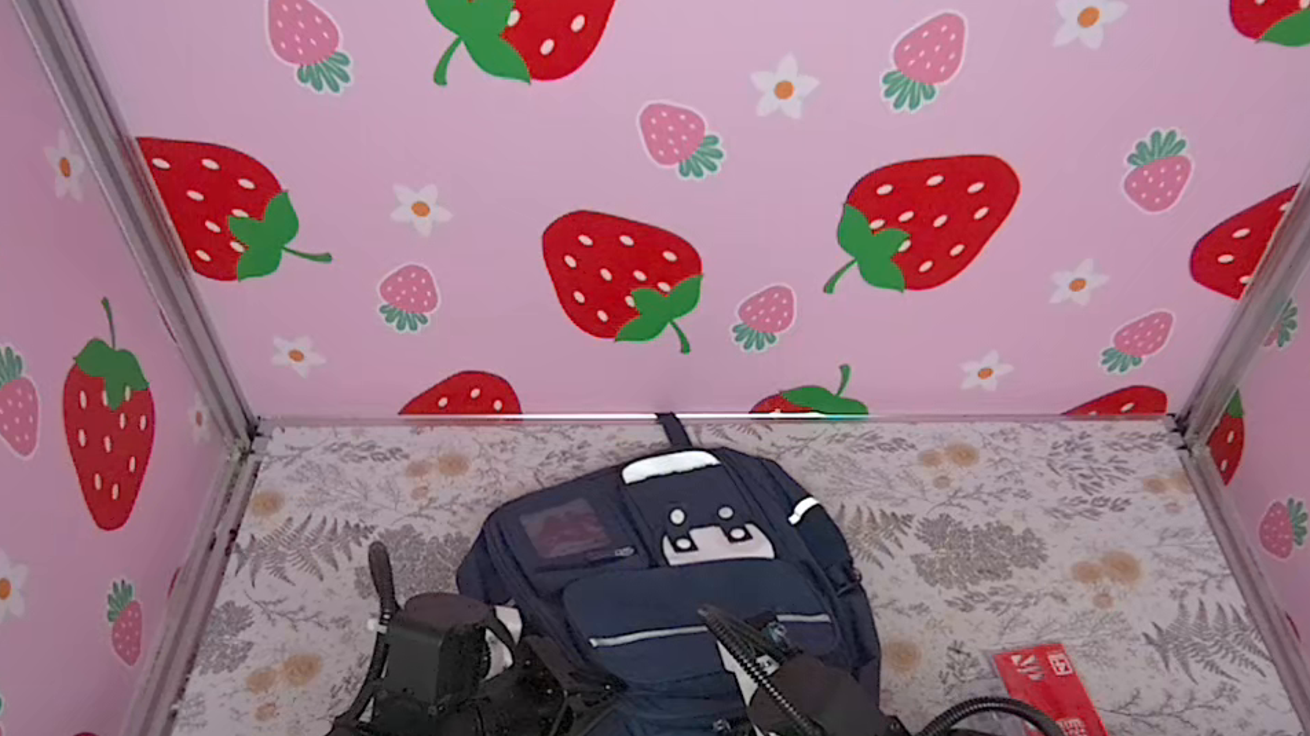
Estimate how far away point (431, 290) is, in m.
1.140
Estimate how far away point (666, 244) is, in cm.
110.0
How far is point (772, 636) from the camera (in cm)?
70.2
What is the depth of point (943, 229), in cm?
108.0
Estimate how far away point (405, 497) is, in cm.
117.6
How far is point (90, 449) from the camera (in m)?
0.966
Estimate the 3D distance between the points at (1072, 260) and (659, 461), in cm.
51.1
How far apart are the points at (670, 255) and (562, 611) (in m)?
0.441
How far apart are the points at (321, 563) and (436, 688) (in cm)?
51.3
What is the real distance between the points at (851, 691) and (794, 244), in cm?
64.1
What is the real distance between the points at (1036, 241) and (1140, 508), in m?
0.331
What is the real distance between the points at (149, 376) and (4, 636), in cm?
34.1
